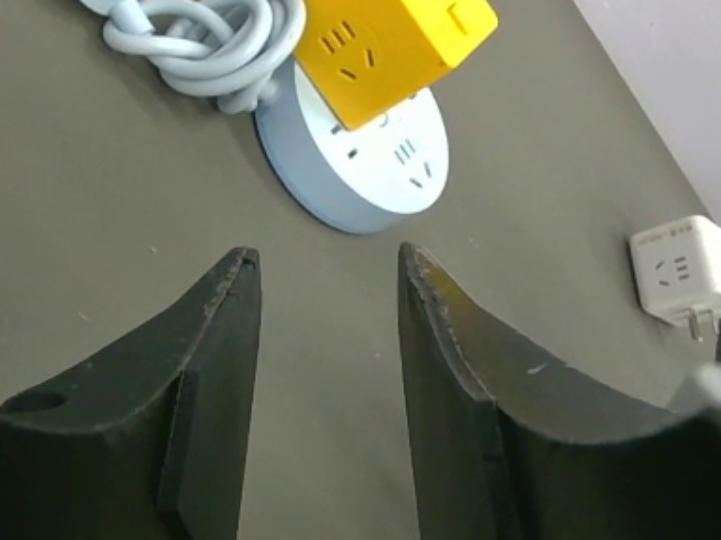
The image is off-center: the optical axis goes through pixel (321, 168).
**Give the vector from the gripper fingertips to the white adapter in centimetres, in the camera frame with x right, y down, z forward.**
[25.1, 4.8, 35.1]

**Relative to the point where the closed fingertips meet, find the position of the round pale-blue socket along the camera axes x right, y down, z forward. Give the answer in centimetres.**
[1.5, -2.3, 17.2]

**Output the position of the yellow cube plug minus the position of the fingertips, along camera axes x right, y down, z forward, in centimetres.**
[2.9, -7.6, 13.4]

